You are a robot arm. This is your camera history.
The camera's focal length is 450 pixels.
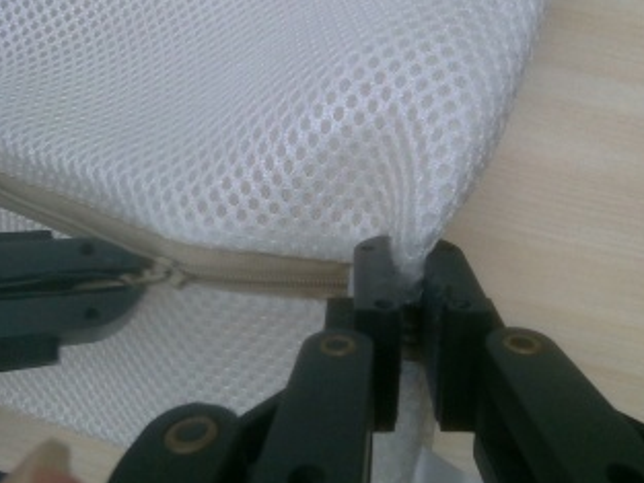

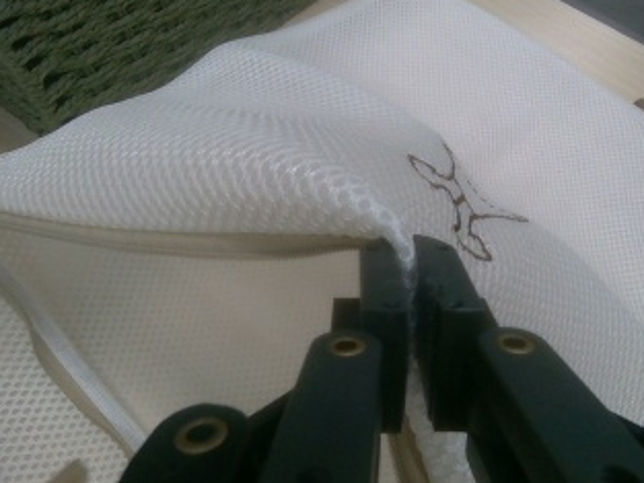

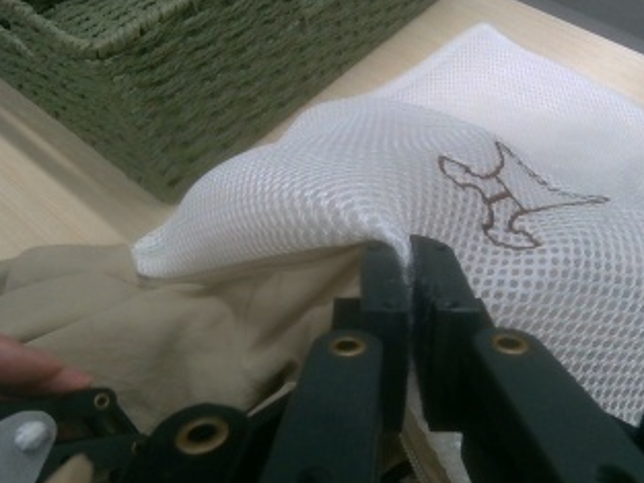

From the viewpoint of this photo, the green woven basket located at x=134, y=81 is 9.7 inches away.
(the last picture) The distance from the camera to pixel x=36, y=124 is 14.1 inches.
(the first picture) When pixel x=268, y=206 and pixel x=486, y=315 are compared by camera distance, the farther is pixel x=268, y=206.
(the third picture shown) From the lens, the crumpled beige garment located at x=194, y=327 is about 8.2 inches away.
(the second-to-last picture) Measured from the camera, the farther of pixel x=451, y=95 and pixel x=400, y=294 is pixel x=451, y=95.
